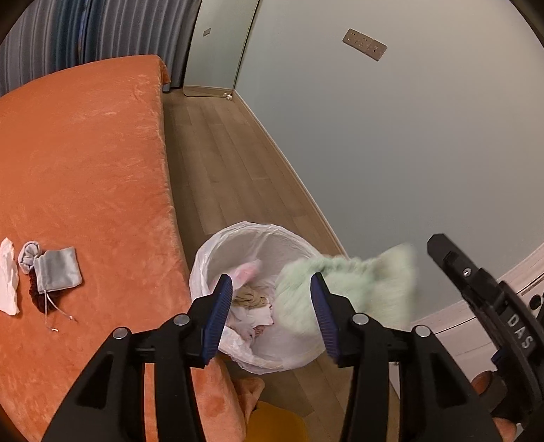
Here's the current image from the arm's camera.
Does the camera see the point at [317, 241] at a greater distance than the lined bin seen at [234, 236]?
Yep.
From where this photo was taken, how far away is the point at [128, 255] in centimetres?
Around 30 centimetres.
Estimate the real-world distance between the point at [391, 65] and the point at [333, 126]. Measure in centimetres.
Around 45 centimetres.
